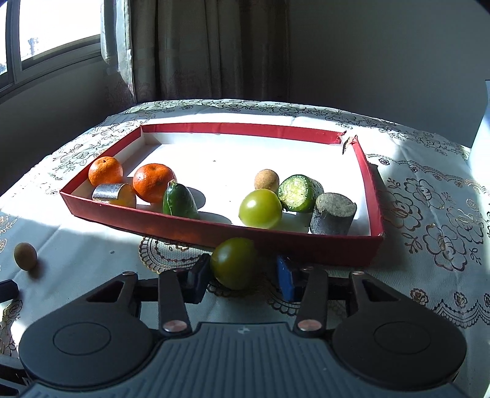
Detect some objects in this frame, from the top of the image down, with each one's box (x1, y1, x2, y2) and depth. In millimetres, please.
- gray curtain: [101, 0, 289, 103]; 581 mm
- red white box: [60, 123, 384, 268]; 282 mm
- brown round nut: [254, 169, 279, 193]; 217 mm
- green zucchini piece: [277, 175, 324, 213]; 184 mm
- green zucchini piece: [163, 180, 199, 219]; 180 mm
- green tomato: [239, 189, 282, 229]; 175 mm
- dark gray cylinder: [310, 193, 357, 235]; 159 mm
- green tomato: [210, 238, 257, 290]; 122 mm

